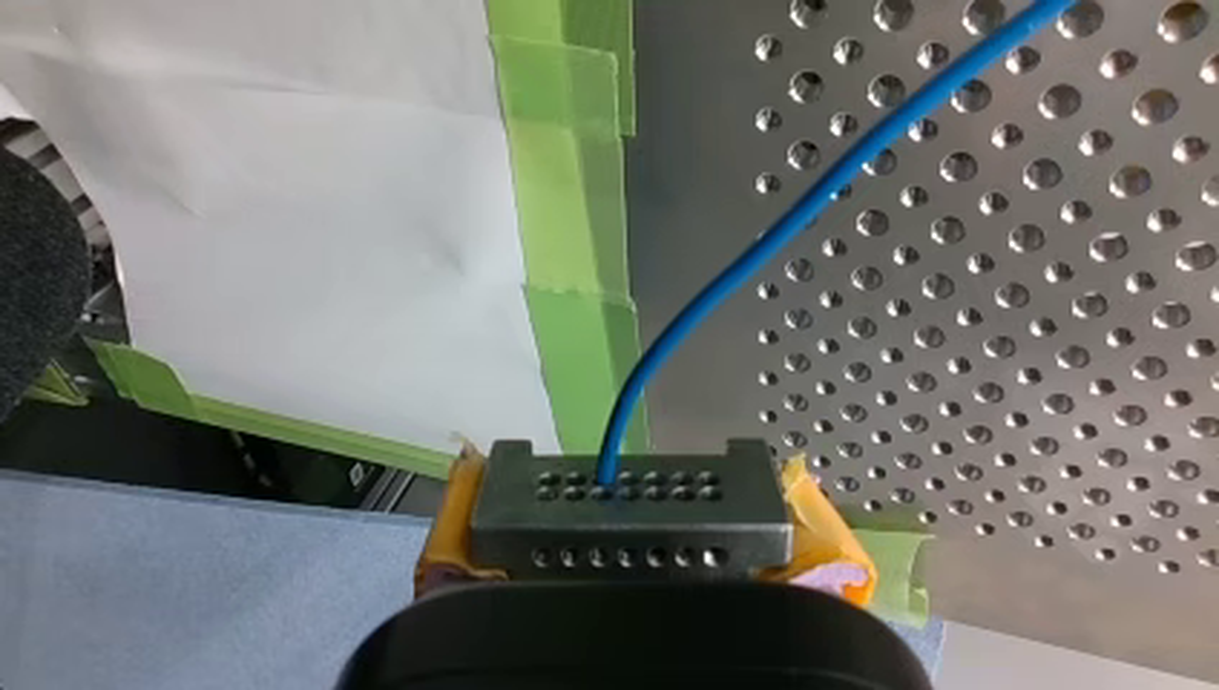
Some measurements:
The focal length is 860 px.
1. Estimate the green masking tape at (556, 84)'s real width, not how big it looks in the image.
24 mm.
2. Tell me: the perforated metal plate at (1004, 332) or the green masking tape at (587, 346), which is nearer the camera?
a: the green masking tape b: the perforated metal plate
b
